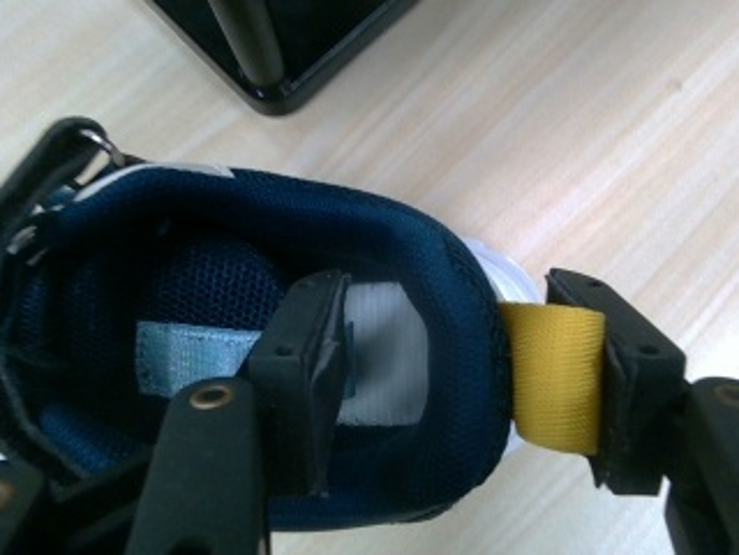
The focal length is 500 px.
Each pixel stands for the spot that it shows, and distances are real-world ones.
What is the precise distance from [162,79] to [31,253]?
9.9 centimetres

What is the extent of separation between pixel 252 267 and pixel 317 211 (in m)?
0.028

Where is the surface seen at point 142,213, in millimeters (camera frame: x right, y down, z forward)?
(-57, -16, 129)

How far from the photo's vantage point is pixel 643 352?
73 mm

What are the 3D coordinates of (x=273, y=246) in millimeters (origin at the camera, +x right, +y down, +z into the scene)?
(-23, -7, 121)

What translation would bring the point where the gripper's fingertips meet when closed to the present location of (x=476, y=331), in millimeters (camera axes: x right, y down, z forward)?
(3, 2, -25)

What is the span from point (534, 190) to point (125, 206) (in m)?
0.138

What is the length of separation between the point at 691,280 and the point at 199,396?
183 mm

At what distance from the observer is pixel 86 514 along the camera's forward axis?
0.063 m

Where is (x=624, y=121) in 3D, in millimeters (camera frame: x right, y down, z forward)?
(100, -61, 190)

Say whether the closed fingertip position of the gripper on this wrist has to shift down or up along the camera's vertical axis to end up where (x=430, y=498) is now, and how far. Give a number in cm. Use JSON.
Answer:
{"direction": "down", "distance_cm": 4.3}

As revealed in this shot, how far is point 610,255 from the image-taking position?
0.183 meters

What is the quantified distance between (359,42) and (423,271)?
13.0 cm

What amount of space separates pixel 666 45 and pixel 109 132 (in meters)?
0.220

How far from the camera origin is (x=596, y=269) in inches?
7.19

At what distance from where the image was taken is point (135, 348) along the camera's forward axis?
0.135 m

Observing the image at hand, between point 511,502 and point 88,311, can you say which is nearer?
point 88,311

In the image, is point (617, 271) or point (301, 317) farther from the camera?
point (617, 271)

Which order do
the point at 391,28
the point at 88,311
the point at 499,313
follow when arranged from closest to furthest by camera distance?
the point at 499,313 < the point at 88,311 < the point at 391,28

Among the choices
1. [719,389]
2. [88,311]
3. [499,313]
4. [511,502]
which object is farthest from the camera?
[511,502]

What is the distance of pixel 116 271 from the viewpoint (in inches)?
5.21

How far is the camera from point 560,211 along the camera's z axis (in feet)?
0.610

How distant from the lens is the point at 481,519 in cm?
17.1

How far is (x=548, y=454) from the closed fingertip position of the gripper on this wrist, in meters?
0.095

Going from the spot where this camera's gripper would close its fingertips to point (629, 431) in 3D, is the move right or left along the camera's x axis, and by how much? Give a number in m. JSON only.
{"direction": "right", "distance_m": 0.022}

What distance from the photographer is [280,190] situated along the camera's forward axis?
110 mm

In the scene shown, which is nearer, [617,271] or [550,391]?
[550,391]
